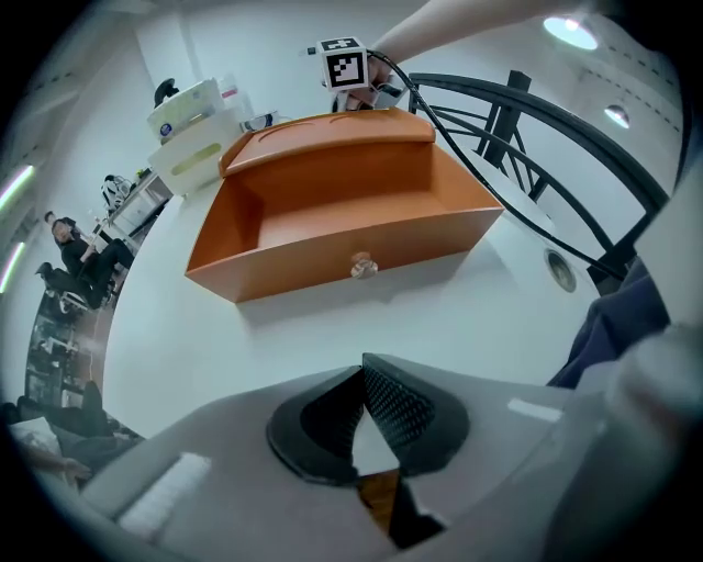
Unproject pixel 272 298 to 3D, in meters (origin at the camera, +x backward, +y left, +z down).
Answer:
(-0.165, 0.086, 0.022)

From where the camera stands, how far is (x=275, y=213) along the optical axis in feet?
0.72

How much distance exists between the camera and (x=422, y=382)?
0.07 m

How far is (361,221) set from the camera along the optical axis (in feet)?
0.67

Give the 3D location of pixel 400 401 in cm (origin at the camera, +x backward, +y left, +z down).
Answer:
(-6.6, -2.2, 5.8)

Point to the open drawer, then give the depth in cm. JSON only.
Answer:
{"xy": [328, 214], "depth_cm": 21.2}

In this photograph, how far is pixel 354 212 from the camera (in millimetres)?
212

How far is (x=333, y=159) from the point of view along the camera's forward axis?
20.3 cm

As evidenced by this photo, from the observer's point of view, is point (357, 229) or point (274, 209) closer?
point (357, 229)

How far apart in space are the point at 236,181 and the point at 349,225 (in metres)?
0.18

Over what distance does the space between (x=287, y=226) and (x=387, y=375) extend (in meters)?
0.21

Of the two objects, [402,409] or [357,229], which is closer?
[402,409]

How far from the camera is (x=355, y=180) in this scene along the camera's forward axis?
0.23m

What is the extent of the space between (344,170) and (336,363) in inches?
9.71

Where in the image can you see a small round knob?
(359, 266)

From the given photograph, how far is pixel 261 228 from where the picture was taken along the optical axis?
20.9 cm

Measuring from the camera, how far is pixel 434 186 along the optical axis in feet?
0.71

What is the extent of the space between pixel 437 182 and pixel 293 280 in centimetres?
23.6

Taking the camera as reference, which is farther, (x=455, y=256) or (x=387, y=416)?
(x=455, y=256)
